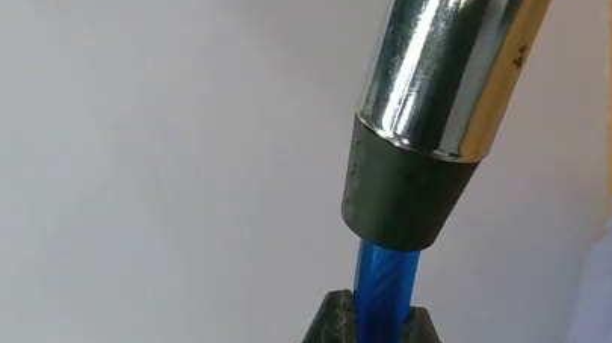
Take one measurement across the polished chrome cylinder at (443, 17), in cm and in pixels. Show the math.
Actual span: about 2.3 cm
Endpoints: (394, 0), (529, 47)
Apparent span = sqrt((529 - 394)^2 + (47 - 0)^2) = 143 px
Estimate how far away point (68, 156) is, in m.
0.649
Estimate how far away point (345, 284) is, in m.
0.692
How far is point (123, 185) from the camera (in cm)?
65.7
